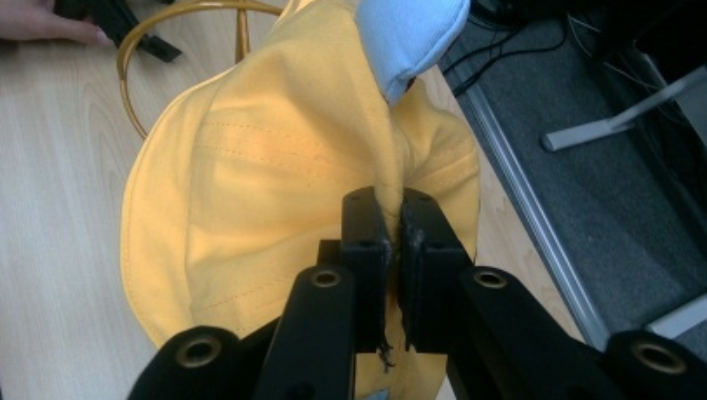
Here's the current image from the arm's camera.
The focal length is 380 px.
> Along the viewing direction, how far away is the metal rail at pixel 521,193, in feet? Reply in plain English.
Along the camera's viewing axis, the metal rail at pixel 521,193 is 4 feet out.
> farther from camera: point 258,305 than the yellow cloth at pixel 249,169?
no
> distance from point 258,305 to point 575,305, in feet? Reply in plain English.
From point 258,305 to point 575,305 it is 5 feet.
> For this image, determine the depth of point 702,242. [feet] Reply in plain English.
Seen from the camera, point 702,242 lies at a depth of 5 feet.
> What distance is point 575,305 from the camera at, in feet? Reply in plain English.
The distance between the lens and point 575,305 is 4 feet.
